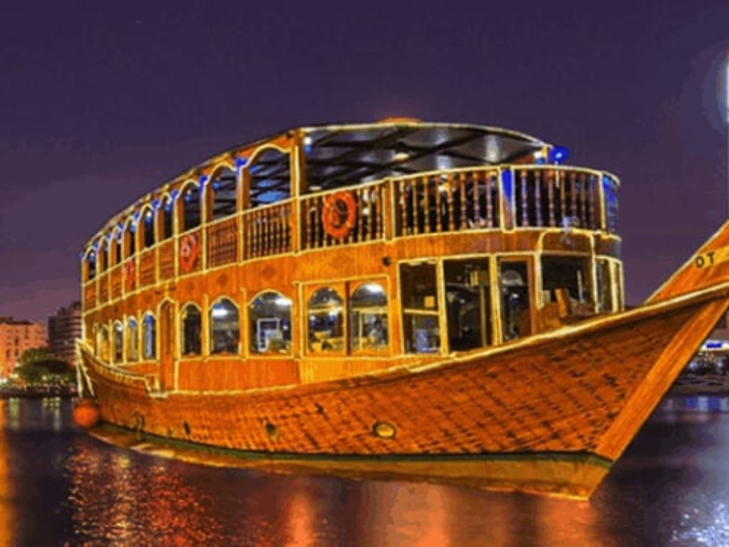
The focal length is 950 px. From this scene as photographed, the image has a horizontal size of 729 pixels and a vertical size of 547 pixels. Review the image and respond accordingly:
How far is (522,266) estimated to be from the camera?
12.3 metres

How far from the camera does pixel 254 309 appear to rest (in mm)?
16573

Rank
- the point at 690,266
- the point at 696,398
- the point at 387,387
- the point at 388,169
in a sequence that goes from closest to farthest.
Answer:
the point at 690,266 → the point at 387,387 → the point at 388,169 → the point at 696,398

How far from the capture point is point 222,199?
1982cm

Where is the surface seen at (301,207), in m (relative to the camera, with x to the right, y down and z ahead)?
(-0.88, -0.91, 13.23)

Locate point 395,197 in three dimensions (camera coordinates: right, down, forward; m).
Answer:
(0.40, -0.96, 12.14)

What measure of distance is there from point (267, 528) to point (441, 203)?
4.49 m

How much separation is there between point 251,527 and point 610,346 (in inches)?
179

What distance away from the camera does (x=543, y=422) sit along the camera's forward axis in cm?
1052

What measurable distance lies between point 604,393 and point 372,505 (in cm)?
333

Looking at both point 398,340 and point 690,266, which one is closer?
point 690,266

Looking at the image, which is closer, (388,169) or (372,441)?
(372,441)

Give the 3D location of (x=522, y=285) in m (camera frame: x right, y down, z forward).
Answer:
(2.10, 0.15, 12.74)

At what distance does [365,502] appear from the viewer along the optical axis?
11.8 metres

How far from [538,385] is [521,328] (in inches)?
57.5

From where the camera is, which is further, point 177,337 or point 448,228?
point 177,337

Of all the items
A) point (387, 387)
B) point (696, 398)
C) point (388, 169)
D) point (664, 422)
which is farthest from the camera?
point (696, 398)

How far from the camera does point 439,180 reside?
11.8 m

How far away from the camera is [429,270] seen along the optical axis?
1258 cm

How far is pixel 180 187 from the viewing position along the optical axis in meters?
16.9

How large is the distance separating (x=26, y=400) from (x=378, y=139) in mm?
54763

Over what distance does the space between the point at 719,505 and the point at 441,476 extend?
4.23m

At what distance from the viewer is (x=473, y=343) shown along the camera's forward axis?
499 inches
